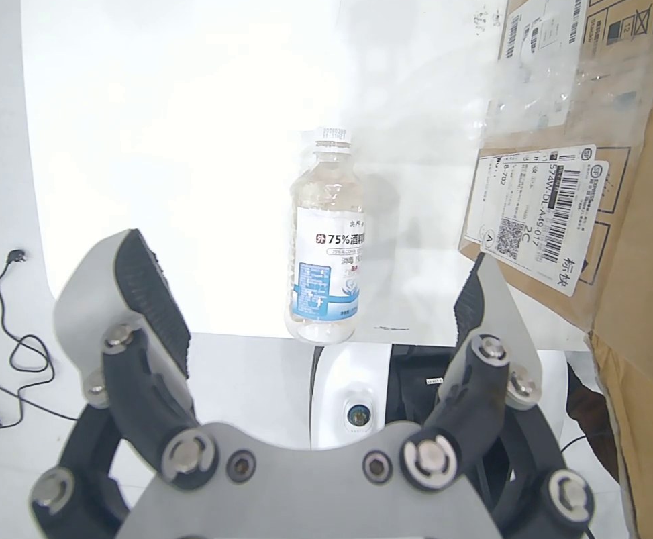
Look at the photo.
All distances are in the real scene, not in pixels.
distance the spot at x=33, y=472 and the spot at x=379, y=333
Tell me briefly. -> Straight line: 155.8 cm.
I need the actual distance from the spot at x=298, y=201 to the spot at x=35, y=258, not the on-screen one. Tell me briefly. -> About 107.7 cm apart.
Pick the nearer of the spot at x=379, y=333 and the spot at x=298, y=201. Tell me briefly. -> the spot at x=298, y=201
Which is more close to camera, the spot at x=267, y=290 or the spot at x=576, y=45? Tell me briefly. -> The spot at x=576, y=45 is nearer the lens.
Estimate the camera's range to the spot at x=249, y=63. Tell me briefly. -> 25.9 cm from the camera.
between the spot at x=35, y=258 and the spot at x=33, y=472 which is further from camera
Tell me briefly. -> It would be the spot at x=33, y=472.
